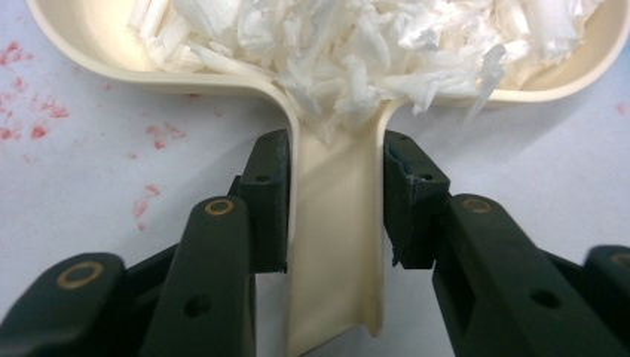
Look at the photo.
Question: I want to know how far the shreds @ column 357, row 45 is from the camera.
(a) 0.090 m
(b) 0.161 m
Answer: (a) 0.090 m

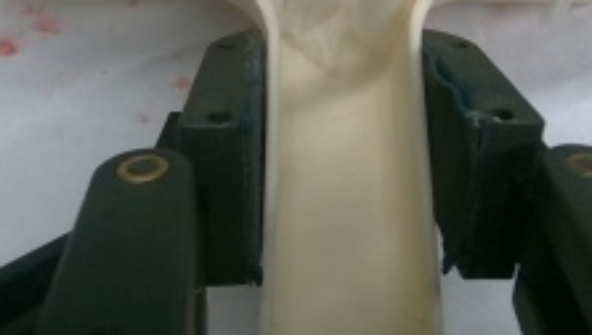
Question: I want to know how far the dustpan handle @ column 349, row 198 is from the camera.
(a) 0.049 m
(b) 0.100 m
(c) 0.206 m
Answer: (b) 0.100 m

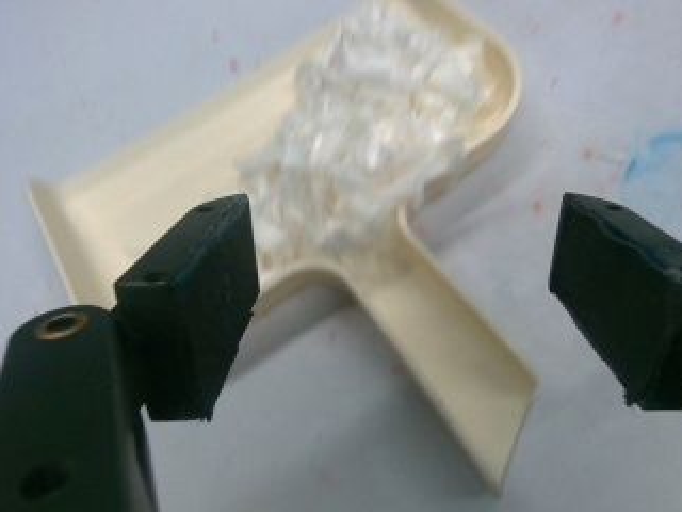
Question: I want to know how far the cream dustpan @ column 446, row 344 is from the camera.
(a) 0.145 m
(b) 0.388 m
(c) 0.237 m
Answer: (a) 0.145 m

